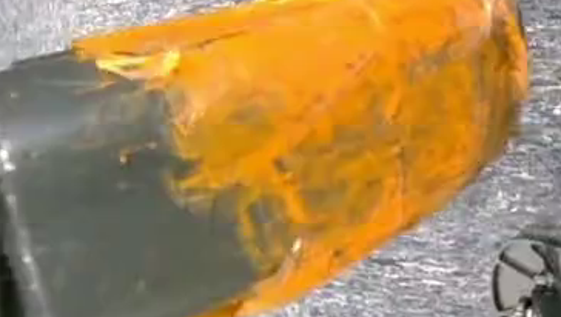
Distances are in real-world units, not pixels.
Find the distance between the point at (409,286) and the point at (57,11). 0.736 m
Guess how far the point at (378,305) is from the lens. 0.745 m
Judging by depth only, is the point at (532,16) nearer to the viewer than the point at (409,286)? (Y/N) Y
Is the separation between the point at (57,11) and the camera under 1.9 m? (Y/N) Y
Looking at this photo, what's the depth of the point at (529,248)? 0.607 m
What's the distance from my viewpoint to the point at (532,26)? 0.583 m
